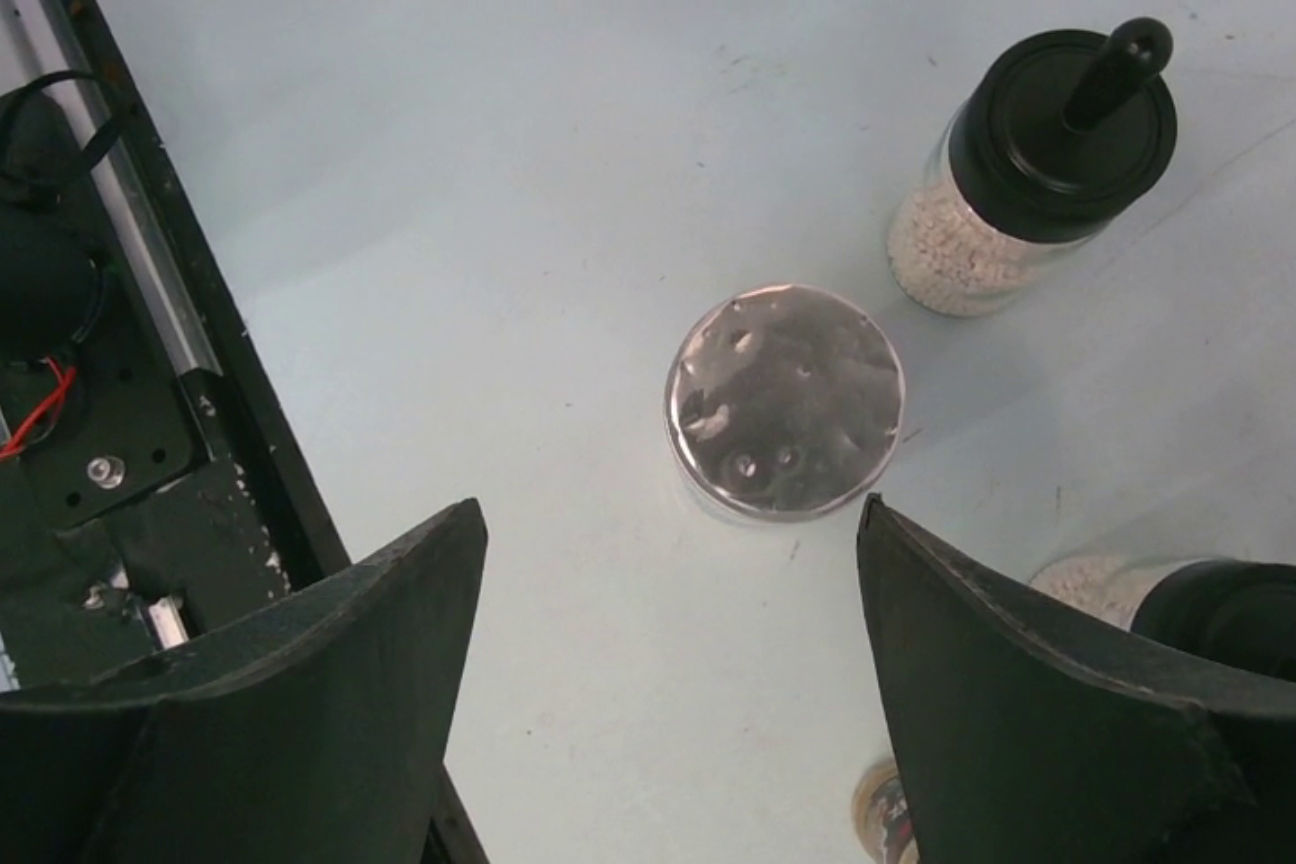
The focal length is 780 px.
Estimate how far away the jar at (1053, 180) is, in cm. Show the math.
Physical span ≈ 5.8 cm
Edges: (975, 89), (1097, 232)
Span in pixels = √((1097 - 975)² + (232 - 89)²) = 188 px
Distance = focal length · physical span / span in pixels = 780 · 5.8 / 188 = 24.1 cm
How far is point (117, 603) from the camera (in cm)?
32.3
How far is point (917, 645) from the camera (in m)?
0.11
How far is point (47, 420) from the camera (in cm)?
32.9
